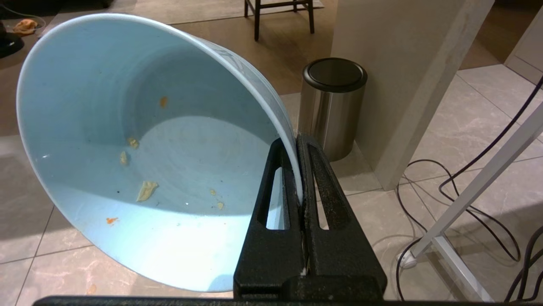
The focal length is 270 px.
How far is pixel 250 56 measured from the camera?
1625 mm

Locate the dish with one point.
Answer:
(149, 148)

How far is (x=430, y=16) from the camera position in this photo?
1.924 ft

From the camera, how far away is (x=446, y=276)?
2.383ft

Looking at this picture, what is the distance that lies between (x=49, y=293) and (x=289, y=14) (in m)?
2.069

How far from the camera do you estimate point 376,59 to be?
2.693 ft

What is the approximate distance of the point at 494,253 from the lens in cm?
76.3

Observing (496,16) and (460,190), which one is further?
(496,16)

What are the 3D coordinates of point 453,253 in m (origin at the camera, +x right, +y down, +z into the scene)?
(0.413, 0.224, 0.614)

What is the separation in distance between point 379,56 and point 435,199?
1.618 ft

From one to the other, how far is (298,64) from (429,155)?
2.799 feet

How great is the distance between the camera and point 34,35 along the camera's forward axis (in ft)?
6.341

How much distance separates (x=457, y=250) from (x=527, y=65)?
1.103 m

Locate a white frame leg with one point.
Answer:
(480, 191)

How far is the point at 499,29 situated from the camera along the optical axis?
166.4 cm

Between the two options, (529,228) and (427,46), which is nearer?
(427,46)

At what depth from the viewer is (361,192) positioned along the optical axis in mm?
911

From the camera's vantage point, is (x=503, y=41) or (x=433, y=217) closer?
(x=433, y=217)

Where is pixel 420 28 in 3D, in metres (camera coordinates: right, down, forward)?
(0.343, -0.293, 0.622)
